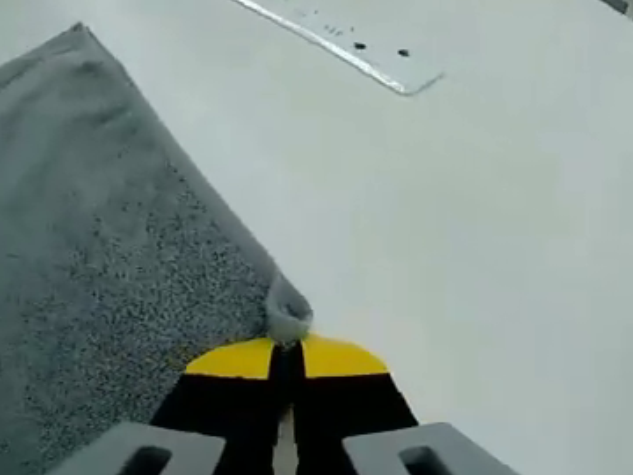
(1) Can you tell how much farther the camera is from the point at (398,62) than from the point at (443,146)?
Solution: 4.4 centimeters
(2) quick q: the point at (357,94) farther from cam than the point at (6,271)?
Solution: yes
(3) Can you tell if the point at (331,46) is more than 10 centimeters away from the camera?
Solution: yes
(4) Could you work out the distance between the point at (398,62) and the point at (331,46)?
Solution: 5.2 centimeters
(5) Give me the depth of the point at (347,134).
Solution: 20.5 centimeters
